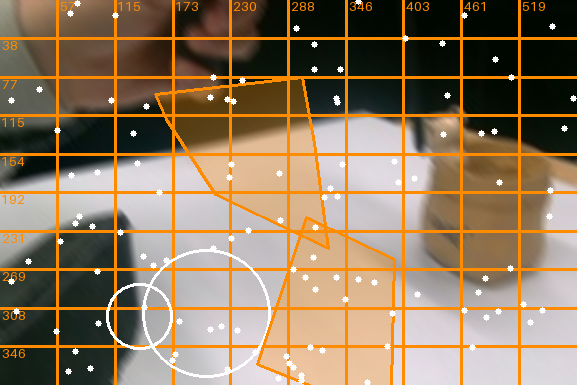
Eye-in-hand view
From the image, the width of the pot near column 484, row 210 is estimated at 0.08 m.
